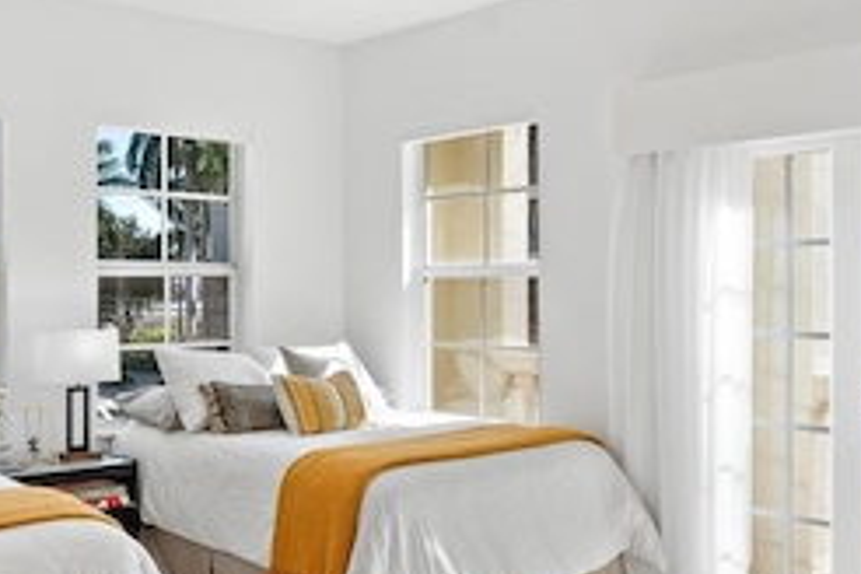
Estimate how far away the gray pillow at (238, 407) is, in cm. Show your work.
Opposite edges: (206, 408), (281, 409)
Actual span ≈ 32.4 cm
Span in the image = sqrt((281 - 206)^2 + (409 - 408)^2) = 75 px
Focal length ≈ 1060 px
Depth = focal length * actual span / span in the image = 1060 * 32.4 / 75 = 457.9 cm
